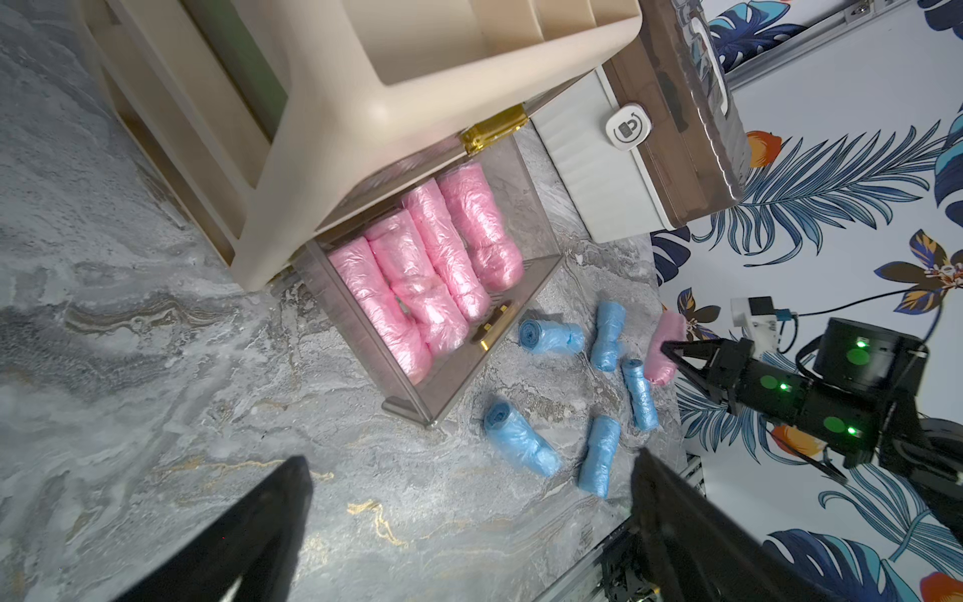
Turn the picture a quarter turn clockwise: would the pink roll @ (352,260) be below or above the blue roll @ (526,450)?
above
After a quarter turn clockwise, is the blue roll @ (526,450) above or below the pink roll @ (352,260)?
below
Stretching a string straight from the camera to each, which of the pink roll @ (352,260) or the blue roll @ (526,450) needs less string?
the pink roll
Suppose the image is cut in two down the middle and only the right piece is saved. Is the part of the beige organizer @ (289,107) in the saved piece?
no
